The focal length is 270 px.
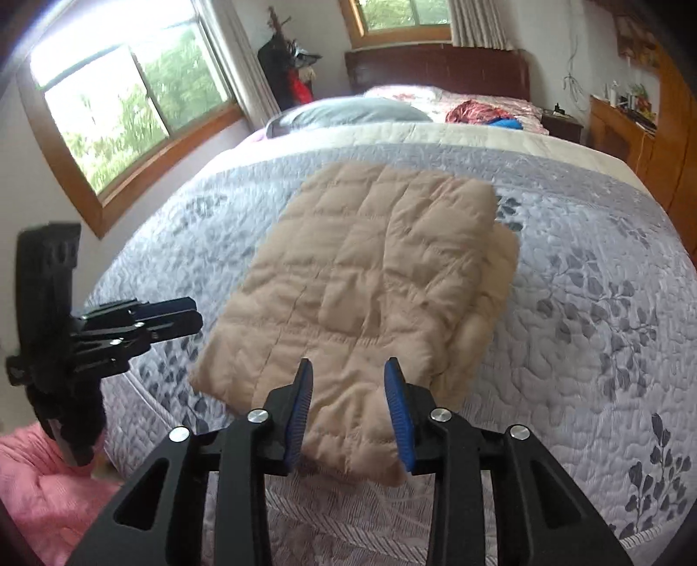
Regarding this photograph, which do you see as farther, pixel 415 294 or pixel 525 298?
pixel 525 298

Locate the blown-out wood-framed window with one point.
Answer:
(130, 117)

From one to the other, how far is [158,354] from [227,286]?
0.159 metres

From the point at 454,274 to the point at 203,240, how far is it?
48.9 centimetres

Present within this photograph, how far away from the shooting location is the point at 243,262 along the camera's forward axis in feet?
1.300

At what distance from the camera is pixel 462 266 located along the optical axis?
0.178m

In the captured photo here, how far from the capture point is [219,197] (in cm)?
60.1

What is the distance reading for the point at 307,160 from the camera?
0.588m

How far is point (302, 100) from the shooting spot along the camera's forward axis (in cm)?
189.7

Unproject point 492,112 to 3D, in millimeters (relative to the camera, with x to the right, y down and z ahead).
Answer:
(829, -1064, 1098)

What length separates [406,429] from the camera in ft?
0.244

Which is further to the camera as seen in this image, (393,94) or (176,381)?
(393,94)

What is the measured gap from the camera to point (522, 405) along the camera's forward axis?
0.613 ft

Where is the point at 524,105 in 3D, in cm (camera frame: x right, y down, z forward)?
(148.2, -162.4, 144.2)

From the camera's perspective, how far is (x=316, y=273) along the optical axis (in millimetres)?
213

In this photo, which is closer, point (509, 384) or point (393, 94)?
point (509, 384)

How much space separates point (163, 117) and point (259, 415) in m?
2.084

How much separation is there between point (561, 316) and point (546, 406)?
0.101 meters
